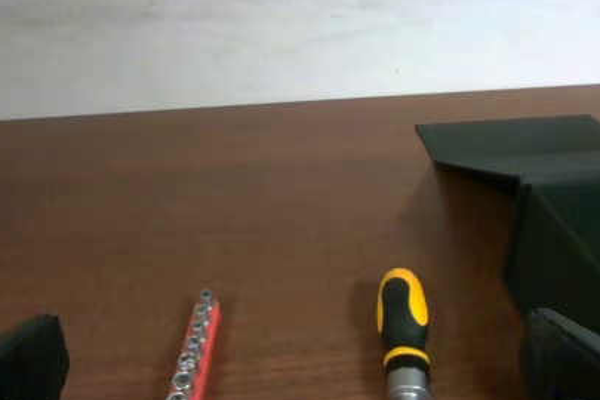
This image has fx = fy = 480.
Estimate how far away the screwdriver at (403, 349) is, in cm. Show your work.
Real size ≈ 2.2 cm
Opposite edges: (383, 351), (423, 349)
Apparent size = √((423 − 383)² + (351 − 349)²) = 40 px
Distance = focal length × real size ÷ apparent size = 480 × 2.2 ÷ 40 = 26.4 cm
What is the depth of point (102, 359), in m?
0.294
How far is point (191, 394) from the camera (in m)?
0.250
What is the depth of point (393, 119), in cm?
56.6
